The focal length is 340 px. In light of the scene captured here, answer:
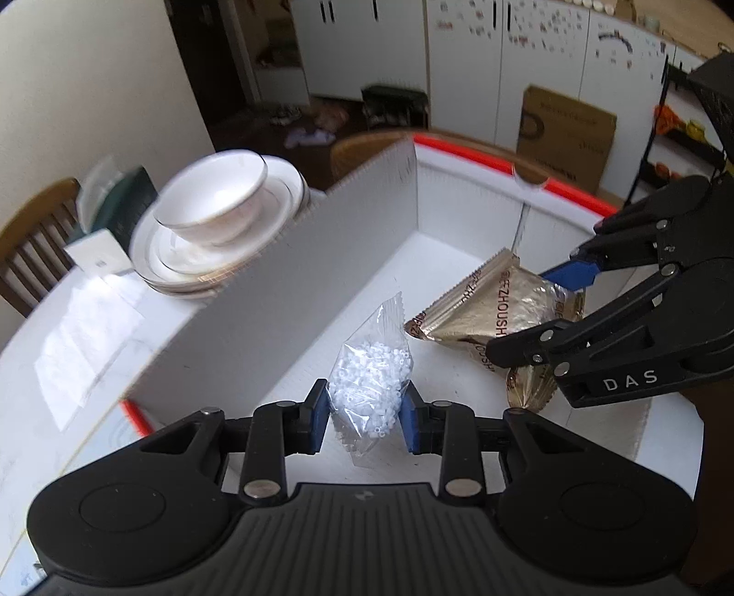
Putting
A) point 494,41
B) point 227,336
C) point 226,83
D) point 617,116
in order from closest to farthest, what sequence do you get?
point 227,336, point 617,116, point 494,41, point 226,83

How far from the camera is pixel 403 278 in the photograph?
0.298 meters

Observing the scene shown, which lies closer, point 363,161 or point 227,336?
point 227,336

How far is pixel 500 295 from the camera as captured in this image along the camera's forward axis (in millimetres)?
181

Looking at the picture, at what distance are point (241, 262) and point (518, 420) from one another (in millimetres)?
256

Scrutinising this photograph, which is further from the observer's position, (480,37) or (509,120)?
(509,120)

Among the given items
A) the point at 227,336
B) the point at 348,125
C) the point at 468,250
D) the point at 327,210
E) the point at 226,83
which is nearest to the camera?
the point at 227,336

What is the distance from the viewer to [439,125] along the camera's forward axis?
174.7 cm

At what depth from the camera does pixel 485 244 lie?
0.284 m

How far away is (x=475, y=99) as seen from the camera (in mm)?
1476

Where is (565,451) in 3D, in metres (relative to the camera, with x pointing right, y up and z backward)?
(0.052, -0.038, -0.071)

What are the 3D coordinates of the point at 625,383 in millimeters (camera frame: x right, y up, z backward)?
(84, -25, -84)

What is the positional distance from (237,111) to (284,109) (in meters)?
0.589

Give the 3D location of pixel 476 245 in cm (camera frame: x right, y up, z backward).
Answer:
(10.2, 5.4, -29.2)

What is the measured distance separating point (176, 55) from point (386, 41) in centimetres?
121.9

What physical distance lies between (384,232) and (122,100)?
1.049 m

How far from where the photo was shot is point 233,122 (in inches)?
95.58

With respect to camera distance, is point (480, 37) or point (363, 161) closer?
point (363, 161)

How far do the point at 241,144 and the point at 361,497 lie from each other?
254.4cm

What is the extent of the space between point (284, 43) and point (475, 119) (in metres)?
1.510

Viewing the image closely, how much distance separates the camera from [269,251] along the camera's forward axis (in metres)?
0.188

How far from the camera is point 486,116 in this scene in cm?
151.2

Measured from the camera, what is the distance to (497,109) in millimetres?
1438
